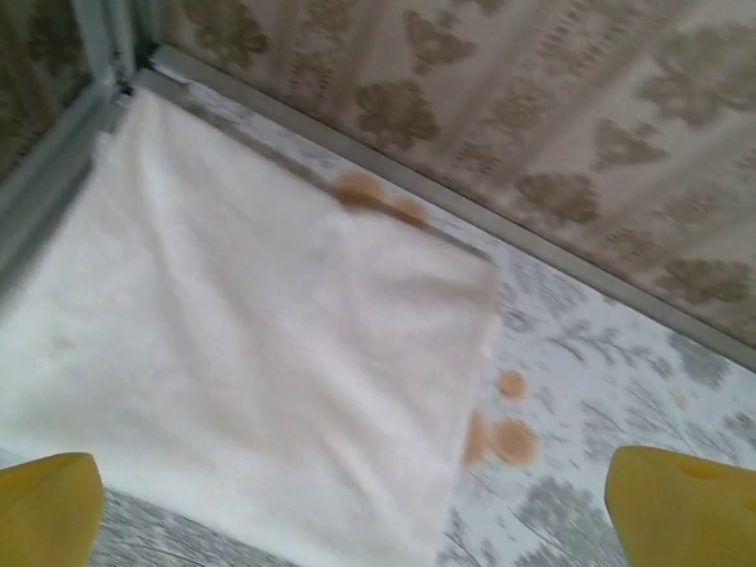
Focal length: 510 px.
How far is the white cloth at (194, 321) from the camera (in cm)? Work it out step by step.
Physical size ≈ 25.7 cm
Opposite edges: (42, 255), (463, 440)
Size in pixels = √((463 - 42)² + (440 - 255)²) = 460 px
Depth = focal length · physical size / size in pixels = 510 · 25.7 / 460 = 28.5 cm
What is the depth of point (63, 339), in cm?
26.9
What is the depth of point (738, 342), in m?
0.43
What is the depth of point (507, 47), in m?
0.30
